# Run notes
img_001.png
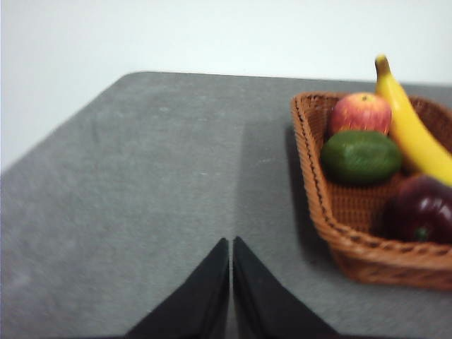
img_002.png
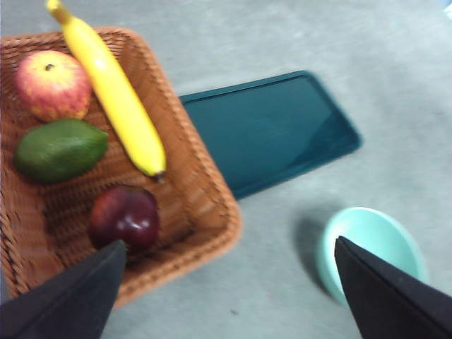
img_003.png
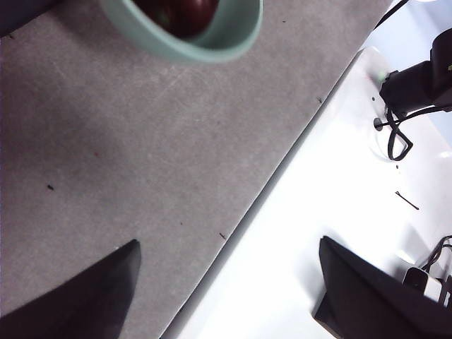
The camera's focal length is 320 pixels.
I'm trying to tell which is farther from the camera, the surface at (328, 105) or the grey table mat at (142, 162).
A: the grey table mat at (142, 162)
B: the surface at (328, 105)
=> B
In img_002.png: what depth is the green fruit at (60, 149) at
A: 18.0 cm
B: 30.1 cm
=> B
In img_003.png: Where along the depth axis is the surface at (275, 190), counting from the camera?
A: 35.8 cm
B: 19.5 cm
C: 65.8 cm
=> A
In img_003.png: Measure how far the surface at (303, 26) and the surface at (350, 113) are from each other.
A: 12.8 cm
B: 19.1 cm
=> A
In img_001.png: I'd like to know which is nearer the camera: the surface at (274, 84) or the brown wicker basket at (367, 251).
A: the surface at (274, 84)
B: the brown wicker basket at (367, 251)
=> B
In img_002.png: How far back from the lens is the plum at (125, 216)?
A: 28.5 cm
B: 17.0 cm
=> A
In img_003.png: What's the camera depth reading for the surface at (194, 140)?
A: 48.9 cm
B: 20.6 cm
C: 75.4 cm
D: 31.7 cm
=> D
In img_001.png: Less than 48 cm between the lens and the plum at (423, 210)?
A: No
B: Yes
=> B
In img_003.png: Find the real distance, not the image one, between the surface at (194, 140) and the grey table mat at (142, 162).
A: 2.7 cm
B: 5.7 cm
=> B
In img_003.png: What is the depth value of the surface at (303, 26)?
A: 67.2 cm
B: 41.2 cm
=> B
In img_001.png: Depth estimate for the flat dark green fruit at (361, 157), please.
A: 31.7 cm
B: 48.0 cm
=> A
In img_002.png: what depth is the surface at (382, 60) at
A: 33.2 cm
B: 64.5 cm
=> B
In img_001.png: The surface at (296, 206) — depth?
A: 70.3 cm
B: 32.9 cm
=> B
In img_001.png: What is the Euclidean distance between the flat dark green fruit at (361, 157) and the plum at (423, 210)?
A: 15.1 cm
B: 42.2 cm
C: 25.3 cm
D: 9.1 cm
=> D
